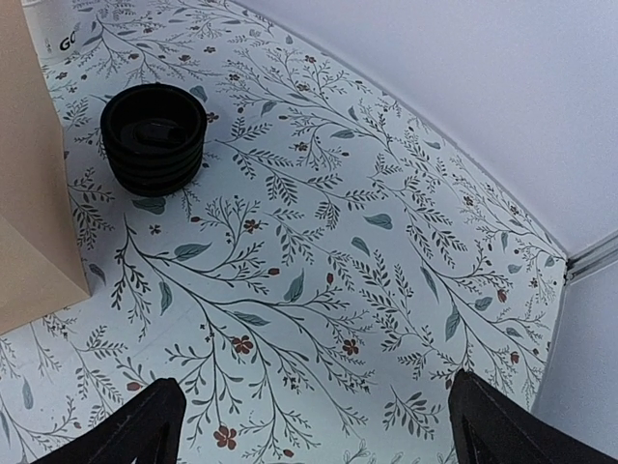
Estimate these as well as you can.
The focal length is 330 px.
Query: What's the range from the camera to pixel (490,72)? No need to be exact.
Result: ~0.36 meters
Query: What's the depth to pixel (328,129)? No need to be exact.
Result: ~0.38 meters
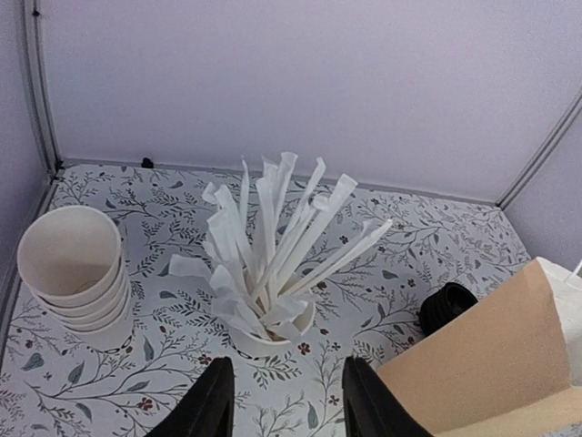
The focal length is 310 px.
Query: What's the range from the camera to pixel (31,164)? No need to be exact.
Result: ~0.40 meters
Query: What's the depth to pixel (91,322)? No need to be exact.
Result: ~0.21 meters
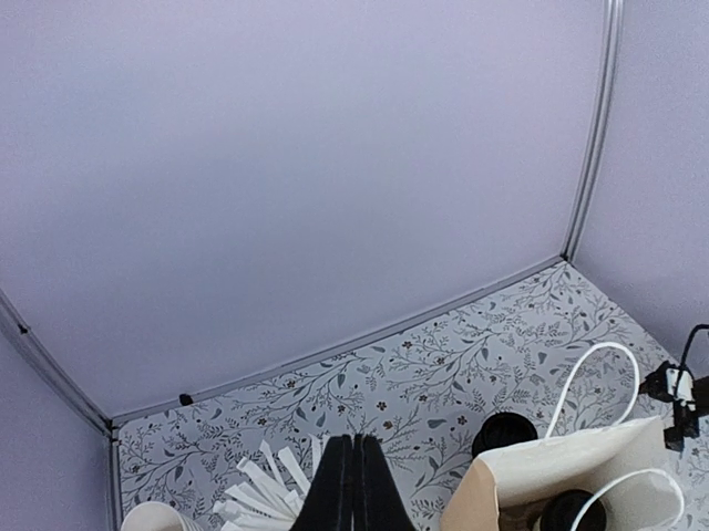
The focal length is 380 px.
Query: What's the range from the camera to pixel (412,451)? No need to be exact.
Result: ~0.55 meters
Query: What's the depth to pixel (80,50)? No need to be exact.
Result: ~0.31 meters
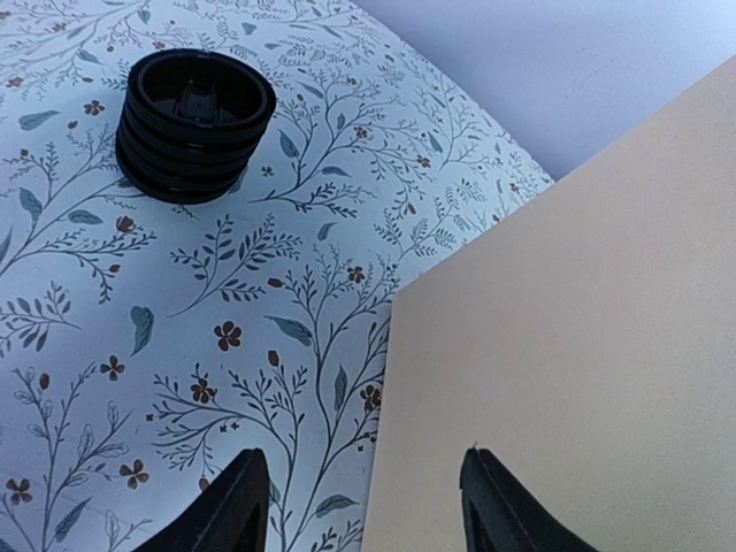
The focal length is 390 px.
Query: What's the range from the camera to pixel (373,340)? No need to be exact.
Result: ~0.26 meters
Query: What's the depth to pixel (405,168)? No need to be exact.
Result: ~0.38 meters
